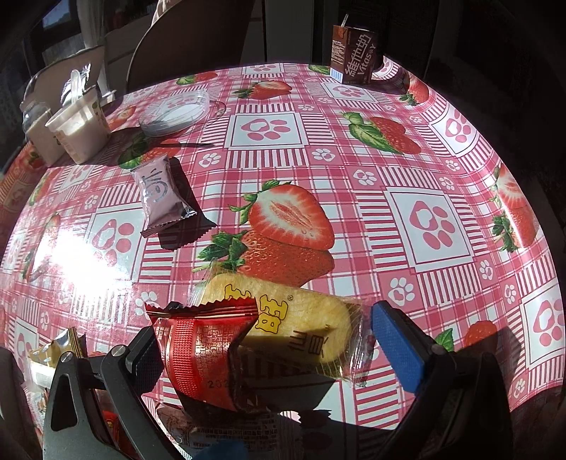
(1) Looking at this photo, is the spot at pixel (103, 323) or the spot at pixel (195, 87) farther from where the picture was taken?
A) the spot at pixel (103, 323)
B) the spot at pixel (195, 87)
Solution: B)
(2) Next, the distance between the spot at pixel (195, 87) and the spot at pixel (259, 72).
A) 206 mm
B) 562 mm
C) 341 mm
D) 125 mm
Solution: D)
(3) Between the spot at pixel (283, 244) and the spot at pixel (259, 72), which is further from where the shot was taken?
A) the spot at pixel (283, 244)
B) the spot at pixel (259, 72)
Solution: B)
